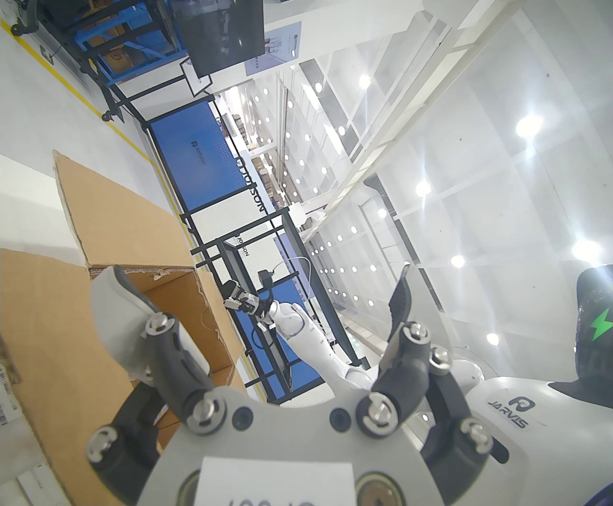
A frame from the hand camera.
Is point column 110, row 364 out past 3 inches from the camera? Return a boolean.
True
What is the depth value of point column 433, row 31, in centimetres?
323.5 centimetres
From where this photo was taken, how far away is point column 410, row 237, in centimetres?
546.2 centimetres
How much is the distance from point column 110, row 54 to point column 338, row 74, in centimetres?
387.7 centimetres
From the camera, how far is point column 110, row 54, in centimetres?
218.8 centimetres
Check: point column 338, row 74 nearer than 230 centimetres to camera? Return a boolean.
False
